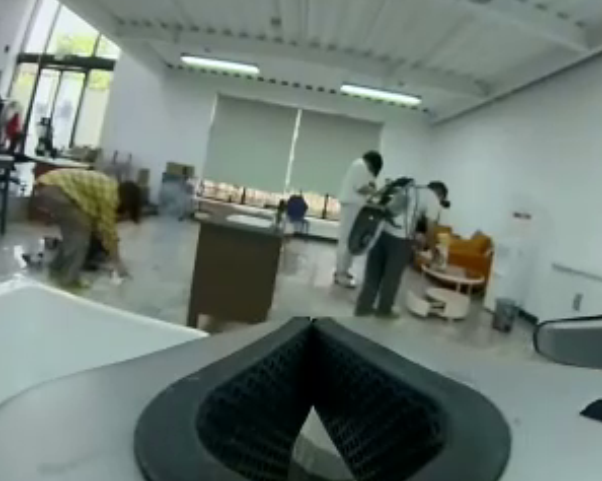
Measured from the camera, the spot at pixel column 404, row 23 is 2.58 m away.
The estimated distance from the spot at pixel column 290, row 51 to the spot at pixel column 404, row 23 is 1.59 m.
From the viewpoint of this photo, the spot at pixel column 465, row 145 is 4.41 m away.
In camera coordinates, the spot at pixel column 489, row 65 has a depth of 3.06 m.
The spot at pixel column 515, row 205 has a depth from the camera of 3.27 m.
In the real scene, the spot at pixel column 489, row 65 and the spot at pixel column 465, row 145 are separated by 1.52 m, point to point.
